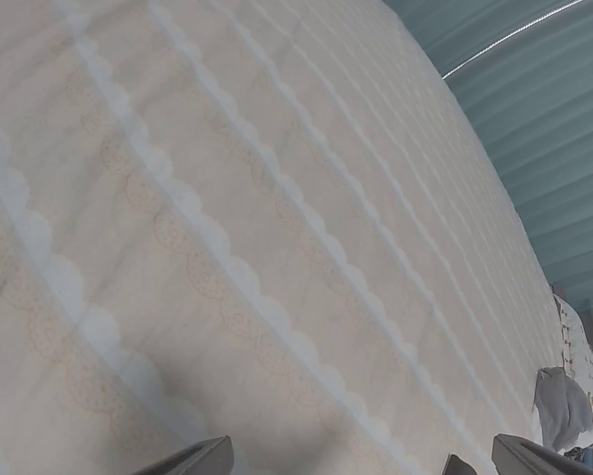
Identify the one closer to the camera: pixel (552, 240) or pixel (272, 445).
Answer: Pixel (272, 445).
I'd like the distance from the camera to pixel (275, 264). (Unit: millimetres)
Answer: About 184 millimetres.
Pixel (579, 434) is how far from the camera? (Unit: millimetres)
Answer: About 287 millimetres.
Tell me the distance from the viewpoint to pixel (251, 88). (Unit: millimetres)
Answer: About 245 millimetres.
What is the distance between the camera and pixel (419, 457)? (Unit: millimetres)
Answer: About 175 millimetres.
